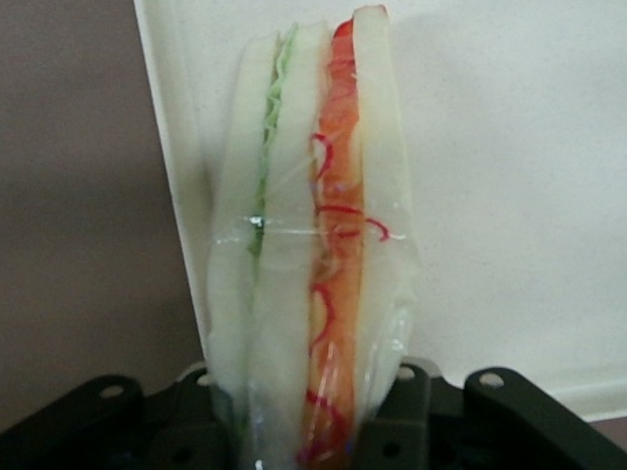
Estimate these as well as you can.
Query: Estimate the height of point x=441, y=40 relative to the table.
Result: Its height is 0.000 m.
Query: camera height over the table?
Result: The camera is at 0.208 m.
